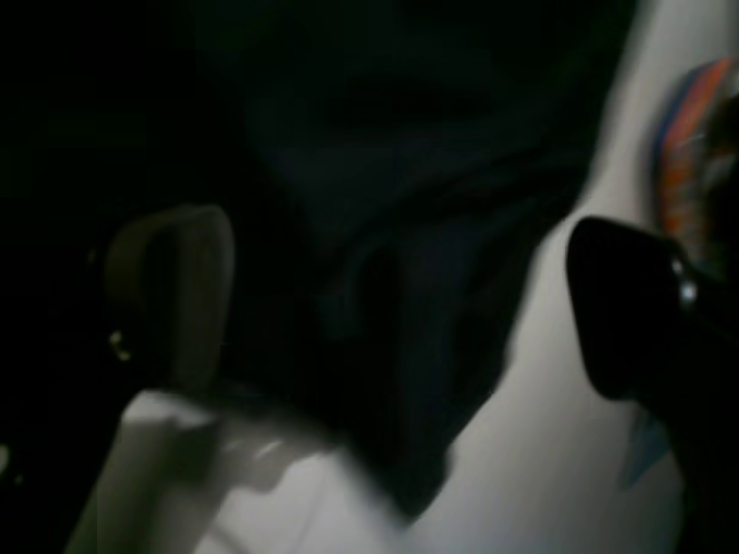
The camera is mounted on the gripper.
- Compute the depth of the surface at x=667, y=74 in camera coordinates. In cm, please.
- Roughly 34.5 centimetres from the viewpoint.
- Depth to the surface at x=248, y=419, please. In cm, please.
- Estimated at 16.3 centimetres.
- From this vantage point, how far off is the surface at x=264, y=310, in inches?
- Depth: 5.1 inches.
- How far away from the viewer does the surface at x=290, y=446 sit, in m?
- Its depth is about 0.180 metres.
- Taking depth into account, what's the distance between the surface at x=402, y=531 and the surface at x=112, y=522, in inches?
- Close to 6.6 inches.
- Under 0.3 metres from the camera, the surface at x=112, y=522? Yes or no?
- yes
